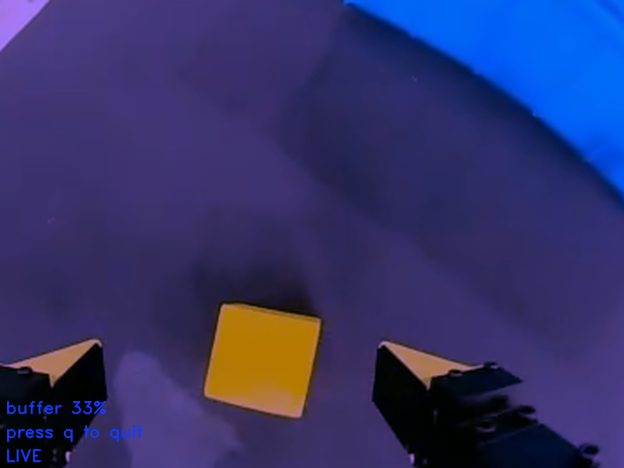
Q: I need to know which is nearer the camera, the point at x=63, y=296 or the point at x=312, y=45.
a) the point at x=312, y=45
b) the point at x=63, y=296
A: b) the point at x=63, y=296
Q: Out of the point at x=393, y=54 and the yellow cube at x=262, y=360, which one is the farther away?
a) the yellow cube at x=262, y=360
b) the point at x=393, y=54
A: b) the point at x=393, y=54
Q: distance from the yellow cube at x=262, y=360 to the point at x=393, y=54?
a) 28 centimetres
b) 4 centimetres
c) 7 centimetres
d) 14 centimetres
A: d) 14 centimetres
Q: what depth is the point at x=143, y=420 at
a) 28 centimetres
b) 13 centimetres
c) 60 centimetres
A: b) 13 centimetres
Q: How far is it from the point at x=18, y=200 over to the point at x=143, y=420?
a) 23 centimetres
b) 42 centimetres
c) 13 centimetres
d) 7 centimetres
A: c) 13 centimetres
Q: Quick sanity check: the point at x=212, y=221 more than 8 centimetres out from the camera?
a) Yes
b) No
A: a) Yes
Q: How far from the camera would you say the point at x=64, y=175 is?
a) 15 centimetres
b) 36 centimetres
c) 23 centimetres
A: a) 15 centimetres
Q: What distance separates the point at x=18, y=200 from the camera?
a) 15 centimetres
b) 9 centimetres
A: a) 15 centimetres
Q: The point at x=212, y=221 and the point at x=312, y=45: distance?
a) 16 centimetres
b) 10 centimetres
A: b) 10 centimetres
